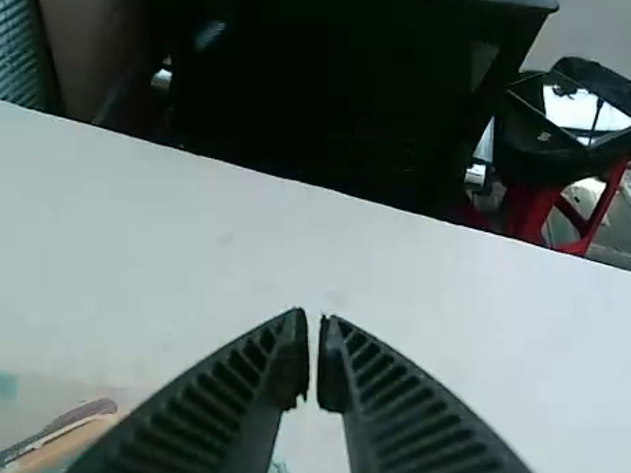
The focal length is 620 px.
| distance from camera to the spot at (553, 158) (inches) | 50.0 |
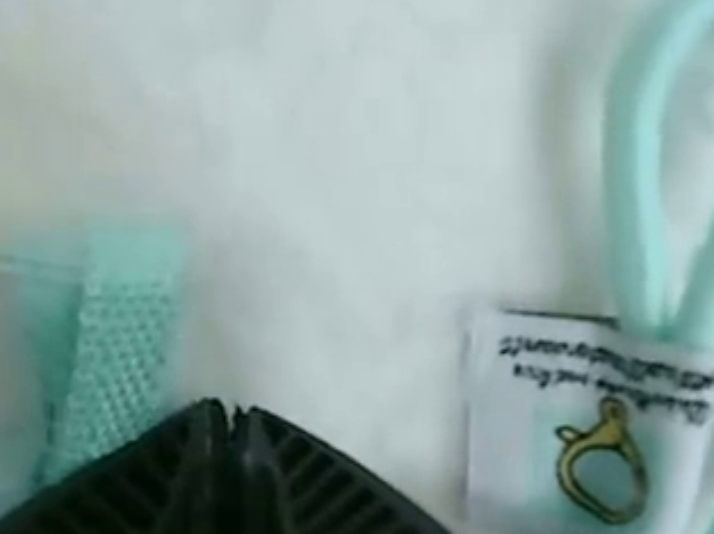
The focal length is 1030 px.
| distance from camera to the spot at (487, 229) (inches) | 5.7 |
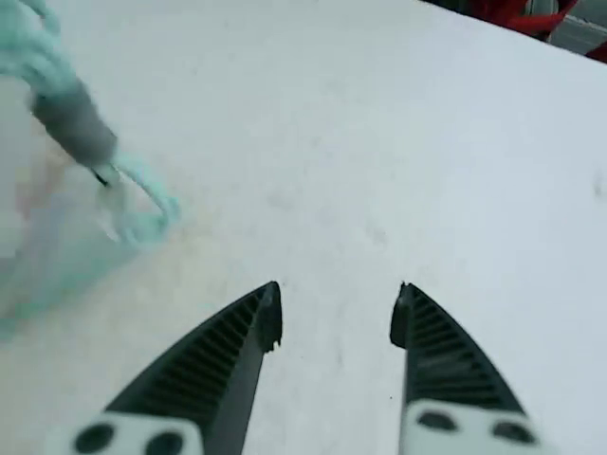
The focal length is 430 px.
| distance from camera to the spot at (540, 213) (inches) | 15.7 |
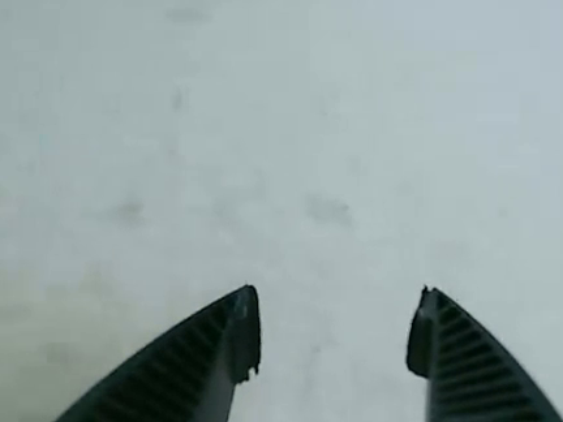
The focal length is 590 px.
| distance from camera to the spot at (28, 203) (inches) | 10.9 |
